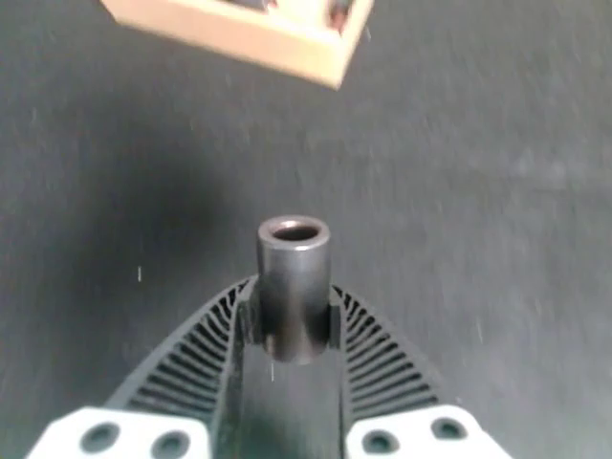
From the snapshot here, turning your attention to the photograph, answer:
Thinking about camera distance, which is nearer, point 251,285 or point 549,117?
point 251,285

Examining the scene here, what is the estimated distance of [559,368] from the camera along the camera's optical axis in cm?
22.4

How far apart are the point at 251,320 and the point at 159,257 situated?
146mm

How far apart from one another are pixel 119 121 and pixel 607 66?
310mm

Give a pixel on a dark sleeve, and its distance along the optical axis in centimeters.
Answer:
(294, 281), 11.4 centimeters

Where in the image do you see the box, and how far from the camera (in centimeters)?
(287,52), 25.6 centimeters

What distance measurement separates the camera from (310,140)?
0.874ft

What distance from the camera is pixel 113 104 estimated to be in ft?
0.912

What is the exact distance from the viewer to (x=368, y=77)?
0.277 m

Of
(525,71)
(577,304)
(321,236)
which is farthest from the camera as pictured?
(525,71)

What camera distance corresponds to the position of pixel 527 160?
257mm

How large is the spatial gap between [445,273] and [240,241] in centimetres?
11.6

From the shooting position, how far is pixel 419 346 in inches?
9.09

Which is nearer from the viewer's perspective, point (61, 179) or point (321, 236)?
point (321, 236)

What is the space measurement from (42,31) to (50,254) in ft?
0.521

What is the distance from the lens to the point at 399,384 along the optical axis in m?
0.091

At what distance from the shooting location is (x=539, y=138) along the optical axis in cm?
26.0

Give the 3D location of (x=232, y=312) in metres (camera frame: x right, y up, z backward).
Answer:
(-0.018, -0.023, -0.114)

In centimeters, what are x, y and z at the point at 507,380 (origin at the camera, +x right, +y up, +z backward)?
(10.6, -8.0, -22.4)
